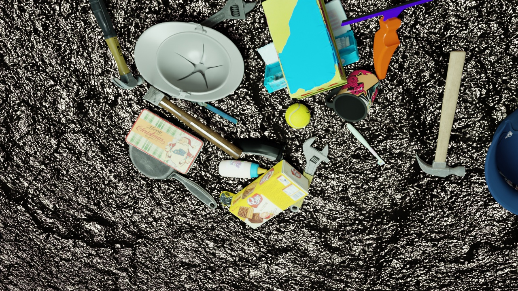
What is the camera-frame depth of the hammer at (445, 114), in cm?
90.6
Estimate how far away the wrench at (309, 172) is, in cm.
109.1
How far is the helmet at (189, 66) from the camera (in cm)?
94.3
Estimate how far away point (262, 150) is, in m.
1.032
